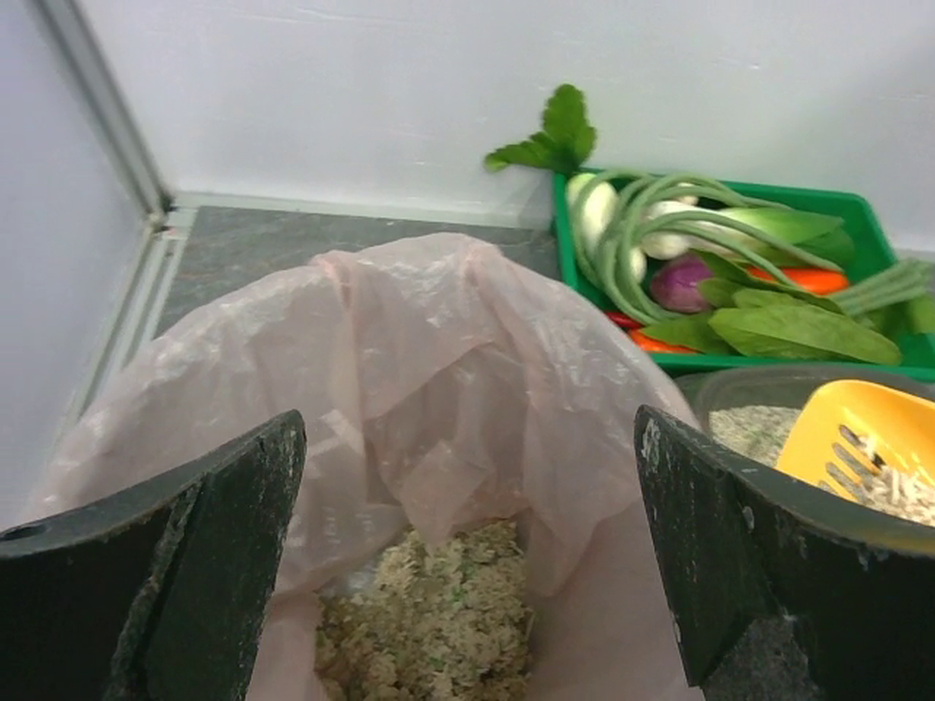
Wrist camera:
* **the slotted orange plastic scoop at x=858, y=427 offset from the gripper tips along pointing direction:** 2.3 cm
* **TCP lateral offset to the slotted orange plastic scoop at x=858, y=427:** 13.3 cm to the right
